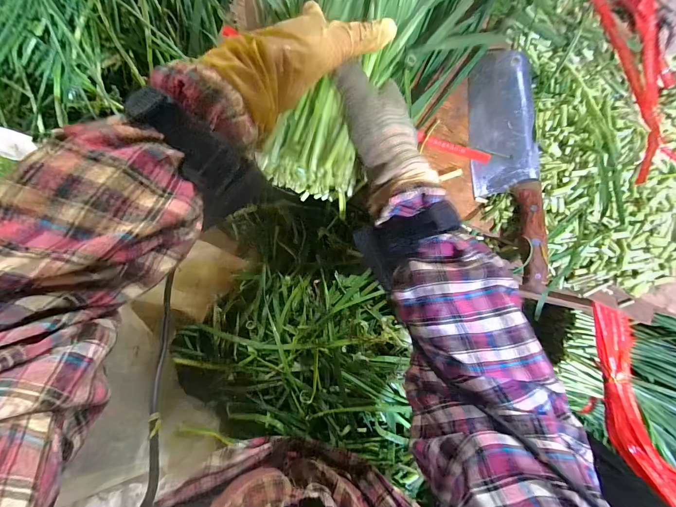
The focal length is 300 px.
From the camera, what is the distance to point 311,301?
41.7cm

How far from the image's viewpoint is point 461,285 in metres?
0.220

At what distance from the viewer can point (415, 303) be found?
0.802ft

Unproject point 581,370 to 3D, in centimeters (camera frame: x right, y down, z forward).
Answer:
(43.4, 20.8, 54.3)

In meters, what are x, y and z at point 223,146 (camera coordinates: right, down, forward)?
(-0.072, -0.067, 0.192)

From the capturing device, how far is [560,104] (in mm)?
373

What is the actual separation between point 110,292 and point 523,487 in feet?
0.854

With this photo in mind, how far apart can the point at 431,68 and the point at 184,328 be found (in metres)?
0.466

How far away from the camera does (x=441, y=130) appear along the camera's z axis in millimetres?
388

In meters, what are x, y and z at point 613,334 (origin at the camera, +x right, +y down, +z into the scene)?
(0.383, 0.112, 0.425)

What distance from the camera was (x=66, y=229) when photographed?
0.139 metres

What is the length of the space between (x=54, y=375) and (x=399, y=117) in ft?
0.884

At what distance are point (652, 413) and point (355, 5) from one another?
778 millimetres

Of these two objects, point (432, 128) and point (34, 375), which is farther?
point (432, 128)

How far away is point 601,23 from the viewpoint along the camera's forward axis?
39.8cm

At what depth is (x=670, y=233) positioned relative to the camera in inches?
15.71

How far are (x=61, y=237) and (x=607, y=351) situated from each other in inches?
23.51

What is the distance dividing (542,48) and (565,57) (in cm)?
3.0

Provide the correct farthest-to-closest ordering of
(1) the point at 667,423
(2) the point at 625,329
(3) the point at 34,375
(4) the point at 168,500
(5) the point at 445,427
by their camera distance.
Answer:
(1) the point at 667,423
(2) the point at 625,329
(4) the point at 168,500
(5) the point at 445,427
(3) the point at 34,375

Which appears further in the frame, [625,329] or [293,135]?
[625,329]

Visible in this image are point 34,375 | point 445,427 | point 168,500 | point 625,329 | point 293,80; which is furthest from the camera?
point 625,329

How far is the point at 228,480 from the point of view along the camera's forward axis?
319 mm

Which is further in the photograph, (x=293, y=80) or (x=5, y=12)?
(x=5, y=12)
